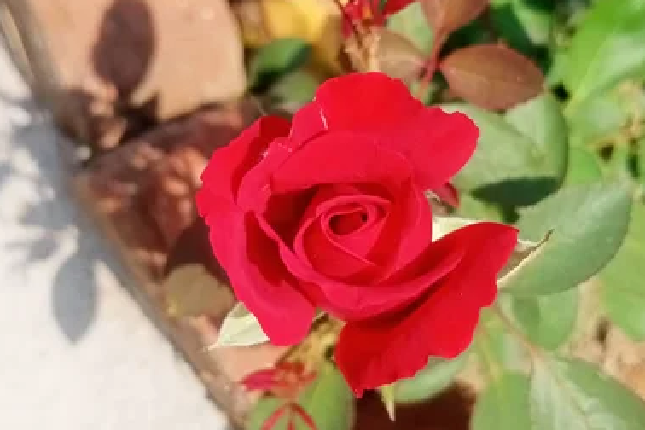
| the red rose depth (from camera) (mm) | 319 |
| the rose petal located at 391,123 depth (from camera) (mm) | 325 |
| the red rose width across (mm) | 61 |
